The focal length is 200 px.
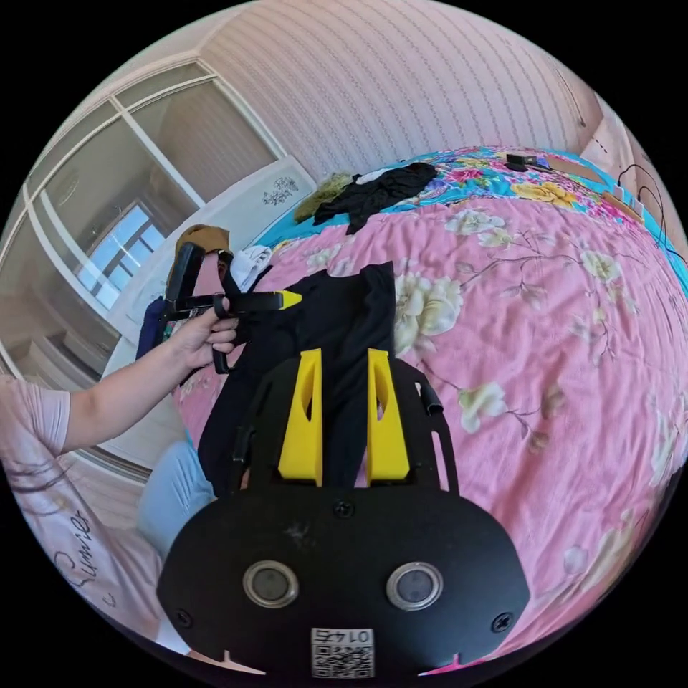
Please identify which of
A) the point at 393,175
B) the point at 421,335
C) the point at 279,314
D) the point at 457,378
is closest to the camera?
the point at 457,378

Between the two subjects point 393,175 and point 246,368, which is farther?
point 393,175

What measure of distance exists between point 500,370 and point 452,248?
1.160 ft

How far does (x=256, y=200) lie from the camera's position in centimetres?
169.8

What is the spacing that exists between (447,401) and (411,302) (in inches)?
9.59

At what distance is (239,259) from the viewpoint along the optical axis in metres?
0.931

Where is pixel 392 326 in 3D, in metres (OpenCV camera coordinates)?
(0.103, -0.047, 0.392)

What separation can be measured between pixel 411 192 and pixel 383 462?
1.169 metres

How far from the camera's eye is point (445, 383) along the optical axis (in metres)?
0.284

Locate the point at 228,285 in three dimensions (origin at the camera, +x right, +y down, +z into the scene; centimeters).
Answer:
(-55.9, -32.0, 88.3)

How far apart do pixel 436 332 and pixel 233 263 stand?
3.419 feet

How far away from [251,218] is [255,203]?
0.199m

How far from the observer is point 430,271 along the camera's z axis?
446 millimetres

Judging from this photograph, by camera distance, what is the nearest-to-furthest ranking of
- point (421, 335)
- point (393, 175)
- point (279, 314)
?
point (421, 335) → point (279, 314) → point (393, 175)

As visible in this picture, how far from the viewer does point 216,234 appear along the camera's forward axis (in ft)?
2.755

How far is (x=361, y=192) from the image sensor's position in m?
1.056

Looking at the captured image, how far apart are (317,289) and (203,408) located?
1.971 ft

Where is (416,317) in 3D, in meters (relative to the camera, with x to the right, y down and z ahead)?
(0.155, -0.067, 0.397)

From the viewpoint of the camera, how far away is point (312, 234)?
107.1 cm

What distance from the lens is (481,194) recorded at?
53.3cm

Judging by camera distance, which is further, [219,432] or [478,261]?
[219,432]

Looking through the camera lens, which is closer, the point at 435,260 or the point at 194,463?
the point at 435,260

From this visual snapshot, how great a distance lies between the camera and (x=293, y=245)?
1.109 metres
